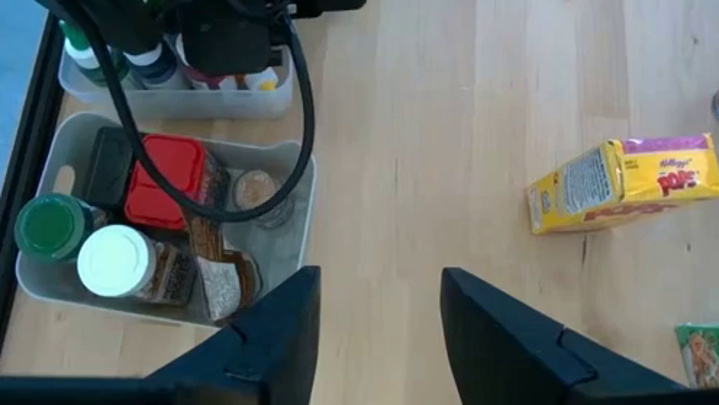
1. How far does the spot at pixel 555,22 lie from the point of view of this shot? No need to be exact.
That's 18 inches.
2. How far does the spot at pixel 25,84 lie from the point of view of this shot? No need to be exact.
That's 52 inches.
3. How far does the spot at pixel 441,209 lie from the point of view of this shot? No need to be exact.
That's 16 inches.
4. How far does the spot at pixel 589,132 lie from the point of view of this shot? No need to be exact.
That's 17 inches.
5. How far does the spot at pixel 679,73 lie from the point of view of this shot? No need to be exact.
That's 18 inches.
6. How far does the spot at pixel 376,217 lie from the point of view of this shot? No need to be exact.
That's 16 inches.
